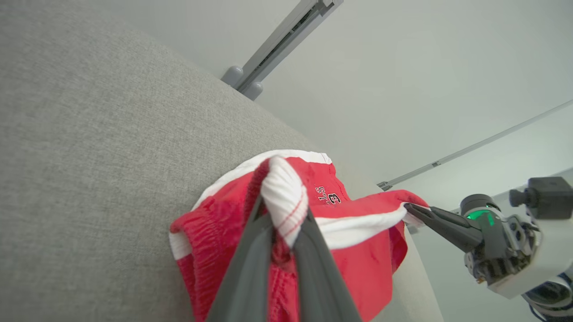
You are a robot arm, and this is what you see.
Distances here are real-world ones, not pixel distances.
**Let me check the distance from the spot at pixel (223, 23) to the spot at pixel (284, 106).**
11.8 inches

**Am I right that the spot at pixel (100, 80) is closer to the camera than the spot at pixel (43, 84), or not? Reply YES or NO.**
NO

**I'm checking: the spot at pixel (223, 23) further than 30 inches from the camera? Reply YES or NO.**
NO

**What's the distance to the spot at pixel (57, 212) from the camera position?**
4.0 inches

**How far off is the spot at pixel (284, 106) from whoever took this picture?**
28.6 inches

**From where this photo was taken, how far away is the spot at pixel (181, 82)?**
8.7 inches

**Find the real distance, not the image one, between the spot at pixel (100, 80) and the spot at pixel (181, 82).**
3.0 inches

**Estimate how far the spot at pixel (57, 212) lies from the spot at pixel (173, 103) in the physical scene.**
4.7 inches

